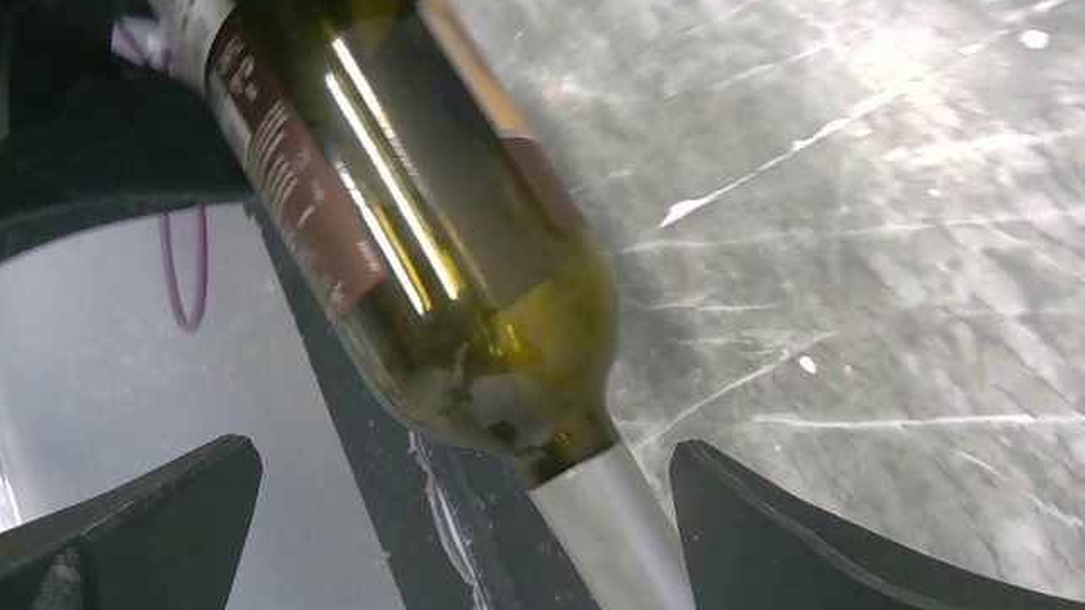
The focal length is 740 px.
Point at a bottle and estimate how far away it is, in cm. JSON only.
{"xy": [421, 208], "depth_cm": 17.2}
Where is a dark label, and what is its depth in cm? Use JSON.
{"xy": [296, 182], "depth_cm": 18.0}
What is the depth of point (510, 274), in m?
0.173
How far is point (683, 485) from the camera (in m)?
0.143
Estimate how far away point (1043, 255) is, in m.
0.269
